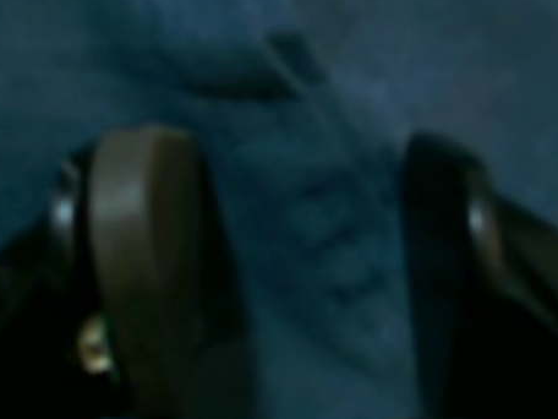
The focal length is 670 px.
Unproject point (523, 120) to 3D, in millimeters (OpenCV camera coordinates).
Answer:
(46, -17, 125)

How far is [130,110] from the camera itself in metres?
0.120

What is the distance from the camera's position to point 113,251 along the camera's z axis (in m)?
0.084

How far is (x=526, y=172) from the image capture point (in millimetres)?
125

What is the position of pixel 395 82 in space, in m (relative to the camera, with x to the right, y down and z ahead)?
(0.021, -0.023, 0.121)

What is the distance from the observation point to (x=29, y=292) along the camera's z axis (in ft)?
0.255

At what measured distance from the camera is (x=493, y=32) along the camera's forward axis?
12.5 cm

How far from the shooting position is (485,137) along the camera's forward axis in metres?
0.124

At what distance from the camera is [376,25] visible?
121 mm

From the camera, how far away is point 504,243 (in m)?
0.086

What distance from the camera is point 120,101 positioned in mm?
120
